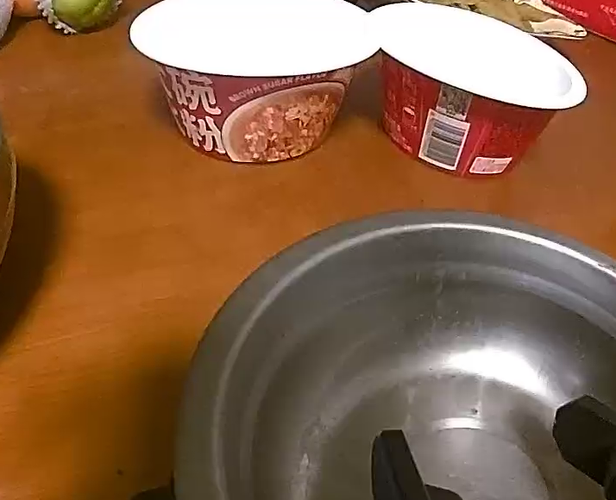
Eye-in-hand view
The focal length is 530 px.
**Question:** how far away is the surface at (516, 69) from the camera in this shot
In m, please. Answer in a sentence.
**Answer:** The estimated depth of the surface at (516, 69) from the camera is 0.253 metres.

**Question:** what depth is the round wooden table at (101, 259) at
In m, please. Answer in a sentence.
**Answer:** The round wooden table at (101, 259) is at a depth of 0.184 metres.

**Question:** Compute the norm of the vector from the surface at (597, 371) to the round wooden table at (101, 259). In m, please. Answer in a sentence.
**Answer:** Between the surface at (597, 371) and the round wooden table at (101, 259), the distance is 0.174 metres.

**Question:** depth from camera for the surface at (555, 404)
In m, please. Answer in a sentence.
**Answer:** From where the picture was taken, the surface at (555, 404) is about 0.148 metres away.

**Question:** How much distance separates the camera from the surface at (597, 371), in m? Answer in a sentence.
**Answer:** The depth of the surface at (597, 371) is 0.144 metres.

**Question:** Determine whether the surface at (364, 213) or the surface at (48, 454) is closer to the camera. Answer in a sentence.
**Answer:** Of the surface at (364, 213) and the surface at (48, 454), the camera is closer to the surface at (48, 454).

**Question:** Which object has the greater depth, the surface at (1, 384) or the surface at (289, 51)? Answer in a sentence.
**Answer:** Of the surface at (1, 384) and the surface at (289, 51), the one sitting further away is the surface at (289, 51).

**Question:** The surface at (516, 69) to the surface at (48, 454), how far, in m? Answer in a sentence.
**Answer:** In the real scene, the surface at (516, 69) and the surface at (48, 454) are separated by 0.269 metres, point to point.

